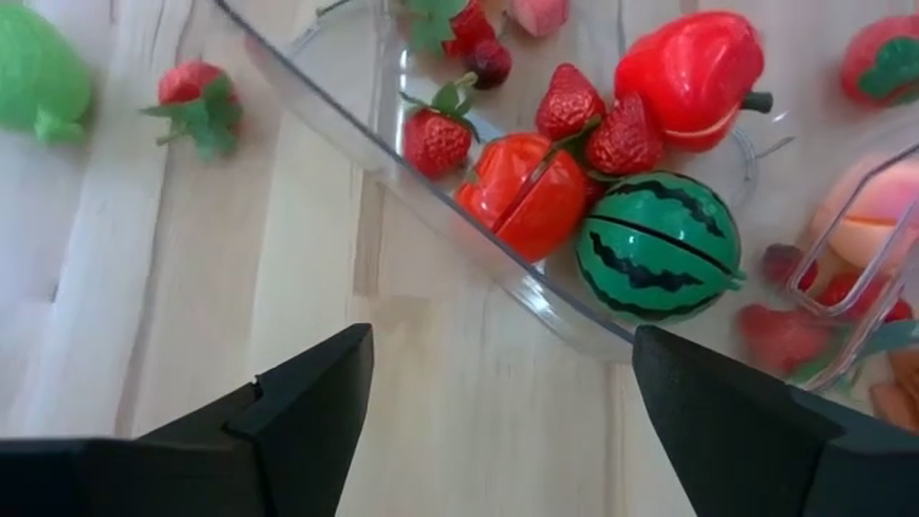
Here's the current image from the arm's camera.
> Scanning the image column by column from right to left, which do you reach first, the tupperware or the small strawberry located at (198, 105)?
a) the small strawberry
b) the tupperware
b) the tupperware
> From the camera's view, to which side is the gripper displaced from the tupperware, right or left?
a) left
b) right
a) left
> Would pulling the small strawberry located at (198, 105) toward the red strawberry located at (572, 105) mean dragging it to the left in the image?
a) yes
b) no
b) no
